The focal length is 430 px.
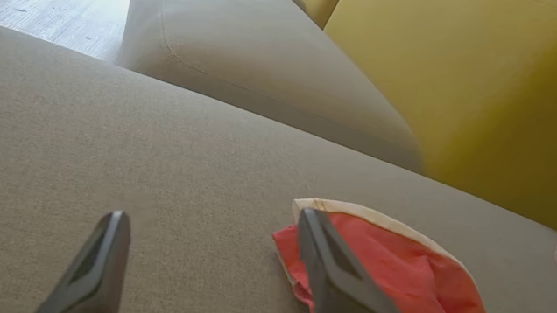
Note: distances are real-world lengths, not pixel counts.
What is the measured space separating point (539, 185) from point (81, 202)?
0.860m

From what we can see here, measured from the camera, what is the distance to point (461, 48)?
99.2cm

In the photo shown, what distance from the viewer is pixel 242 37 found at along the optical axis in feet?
2.748

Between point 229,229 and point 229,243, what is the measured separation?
0.50 inches

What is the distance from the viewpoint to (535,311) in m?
0.403

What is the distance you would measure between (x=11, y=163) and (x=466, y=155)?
80.7 centimetres

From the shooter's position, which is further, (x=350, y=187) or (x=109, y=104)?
(x=350, y=187)

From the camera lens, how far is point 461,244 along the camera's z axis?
0.443m

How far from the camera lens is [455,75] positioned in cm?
96.8

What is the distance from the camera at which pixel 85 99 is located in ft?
1.120

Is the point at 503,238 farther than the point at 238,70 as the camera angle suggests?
No

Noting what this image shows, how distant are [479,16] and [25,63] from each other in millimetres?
926

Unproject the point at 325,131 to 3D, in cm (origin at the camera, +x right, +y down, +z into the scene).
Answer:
(7.9, -4.2, 77.2)

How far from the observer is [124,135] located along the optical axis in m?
0.320

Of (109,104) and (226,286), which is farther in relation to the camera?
(109,104)

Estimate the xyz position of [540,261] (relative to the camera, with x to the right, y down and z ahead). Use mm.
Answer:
(290, 119, 511)

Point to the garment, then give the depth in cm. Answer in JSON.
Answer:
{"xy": [429, 290], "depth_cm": 26.1}

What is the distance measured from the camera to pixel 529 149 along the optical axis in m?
0.833
